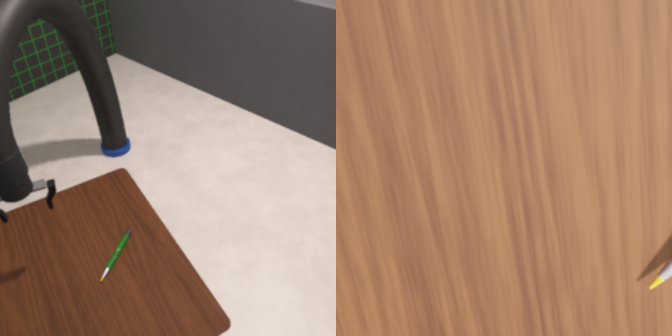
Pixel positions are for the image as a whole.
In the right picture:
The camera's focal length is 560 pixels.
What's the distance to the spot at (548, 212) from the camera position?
0.277 m
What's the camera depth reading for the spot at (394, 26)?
0.230 m
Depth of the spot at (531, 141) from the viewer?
0.259 m
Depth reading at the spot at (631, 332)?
0.314 m
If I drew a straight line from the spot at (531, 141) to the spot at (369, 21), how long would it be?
0.090 m
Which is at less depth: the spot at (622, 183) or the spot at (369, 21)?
the spot at (369, 21)
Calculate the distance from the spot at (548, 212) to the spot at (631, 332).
0.089 m
